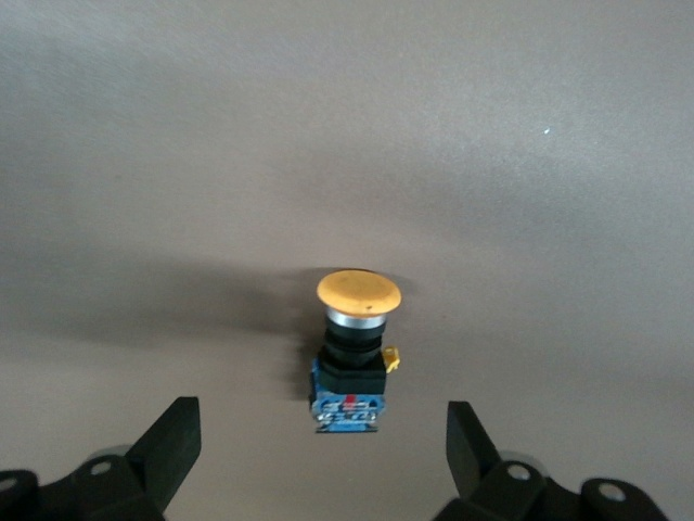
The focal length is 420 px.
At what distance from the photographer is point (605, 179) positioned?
20.9 centimetres

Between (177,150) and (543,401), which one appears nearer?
(177,150)

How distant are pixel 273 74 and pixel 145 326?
13.4 centimetres

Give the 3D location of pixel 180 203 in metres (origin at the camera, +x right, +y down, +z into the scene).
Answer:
(-0.077, -0.028, 0.190)

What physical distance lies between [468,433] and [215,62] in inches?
6.65

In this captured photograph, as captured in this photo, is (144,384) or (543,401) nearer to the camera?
(144,384)

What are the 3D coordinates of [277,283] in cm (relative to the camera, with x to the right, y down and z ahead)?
(-3.6, 0.9, 20.8)

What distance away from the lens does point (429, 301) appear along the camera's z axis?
222 millimetres

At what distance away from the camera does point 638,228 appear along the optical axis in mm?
221

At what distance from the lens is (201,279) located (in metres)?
0.203

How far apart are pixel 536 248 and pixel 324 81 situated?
0.438ft

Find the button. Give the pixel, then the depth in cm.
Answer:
[356, 346], 19.3 cm

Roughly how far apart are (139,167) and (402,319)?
14.6cm

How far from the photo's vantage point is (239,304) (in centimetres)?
21.0

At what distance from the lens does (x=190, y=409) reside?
0.467 ft

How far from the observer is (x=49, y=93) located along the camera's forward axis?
0.555 feet

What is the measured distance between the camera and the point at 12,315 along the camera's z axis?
198mm
